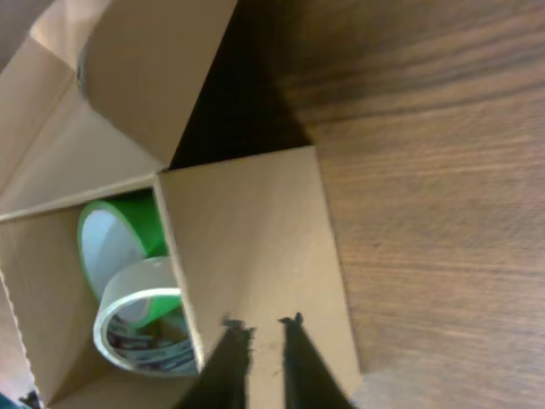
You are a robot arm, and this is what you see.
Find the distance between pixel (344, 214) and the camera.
The camera is 19.3 centimeters from pixel (344, 214).
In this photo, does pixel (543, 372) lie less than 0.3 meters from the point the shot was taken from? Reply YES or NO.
YES
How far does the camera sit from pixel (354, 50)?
About 17.1 centimeters from the camera.
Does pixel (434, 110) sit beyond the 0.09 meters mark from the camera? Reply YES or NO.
YES
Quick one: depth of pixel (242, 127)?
21.8 centimeters or so.
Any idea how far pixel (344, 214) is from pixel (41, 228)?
21.4 centimeters
